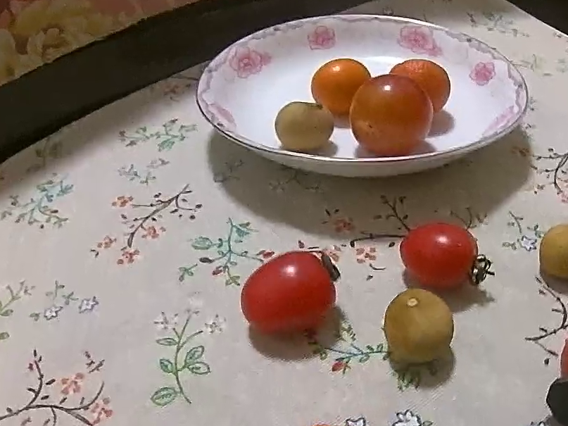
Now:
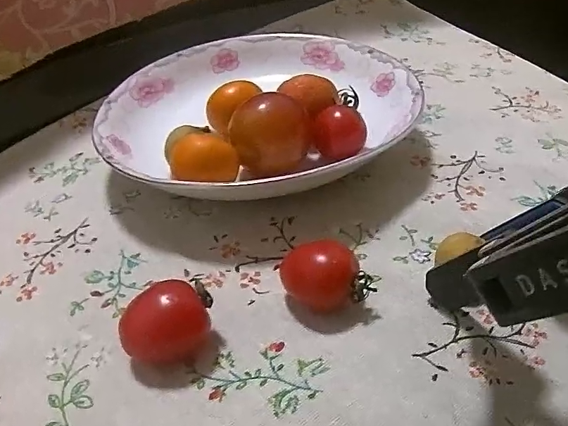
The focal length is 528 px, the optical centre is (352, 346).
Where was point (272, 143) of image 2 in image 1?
[393, 124]
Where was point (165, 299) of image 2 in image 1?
[291, 270]
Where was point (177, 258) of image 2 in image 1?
[289, 229]
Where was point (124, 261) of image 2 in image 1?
[233, 229]
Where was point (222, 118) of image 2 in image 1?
[334, 96]
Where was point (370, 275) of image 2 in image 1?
[488, 259]
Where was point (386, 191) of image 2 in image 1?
[490, 179]
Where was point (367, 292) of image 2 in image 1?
[485, 275]
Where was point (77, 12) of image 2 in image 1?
out of view
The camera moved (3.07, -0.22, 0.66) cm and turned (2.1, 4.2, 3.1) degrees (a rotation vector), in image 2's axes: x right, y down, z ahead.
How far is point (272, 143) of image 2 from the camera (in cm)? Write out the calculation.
In image 1: (393, 124)
Lens distortion: too large to triangulate
Depth ≈ 22.8 cm
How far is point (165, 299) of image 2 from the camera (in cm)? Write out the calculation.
In image 1: (291, 270)
Lens distortion: too large to triangulate
Depth ≈ 17.8 cm
